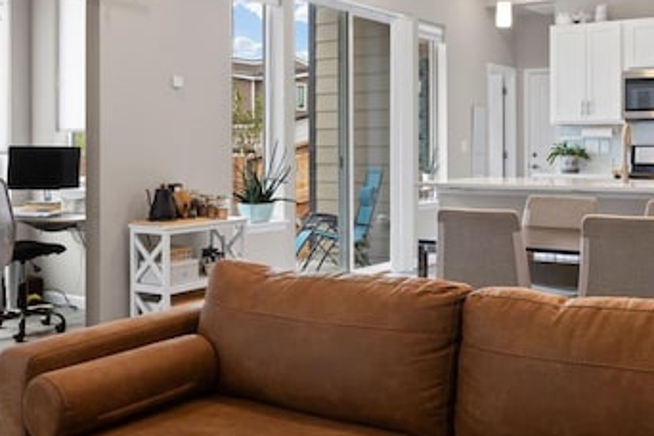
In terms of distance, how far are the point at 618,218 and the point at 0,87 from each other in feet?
17.0

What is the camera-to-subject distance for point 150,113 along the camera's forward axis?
4.84 meters

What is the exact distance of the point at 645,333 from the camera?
177cm

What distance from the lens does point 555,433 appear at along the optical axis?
1.83m

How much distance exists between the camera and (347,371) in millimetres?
2165

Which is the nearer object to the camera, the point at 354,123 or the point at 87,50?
the point at 87,50

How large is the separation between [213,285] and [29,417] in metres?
0.68

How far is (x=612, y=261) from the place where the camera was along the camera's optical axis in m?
3.06

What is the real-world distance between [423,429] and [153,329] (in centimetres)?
93

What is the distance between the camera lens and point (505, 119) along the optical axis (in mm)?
9590

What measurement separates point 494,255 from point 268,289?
1.31 meters

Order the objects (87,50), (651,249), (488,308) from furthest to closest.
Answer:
(87,50) > (651,249) > (488,308)

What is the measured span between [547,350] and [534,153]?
8216mm

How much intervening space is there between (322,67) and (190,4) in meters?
2.27

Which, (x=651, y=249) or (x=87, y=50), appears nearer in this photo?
(x=651, y=249)

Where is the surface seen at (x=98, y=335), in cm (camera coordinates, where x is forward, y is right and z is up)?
(240, -67, -34)

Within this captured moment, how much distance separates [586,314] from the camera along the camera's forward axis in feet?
6.16

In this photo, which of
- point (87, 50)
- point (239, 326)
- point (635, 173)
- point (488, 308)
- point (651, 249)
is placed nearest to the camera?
point (488, 308)

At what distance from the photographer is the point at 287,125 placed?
6346 mm

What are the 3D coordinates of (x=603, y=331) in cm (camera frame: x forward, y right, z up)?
(182, 64, -26)

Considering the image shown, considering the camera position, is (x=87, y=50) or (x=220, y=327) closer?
(x=220, y=327)

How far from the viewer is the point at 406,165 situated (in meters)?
7.83

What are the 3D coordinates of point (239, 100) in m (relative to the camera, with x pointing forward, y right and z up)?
(6.21, -0.67, 0.92)
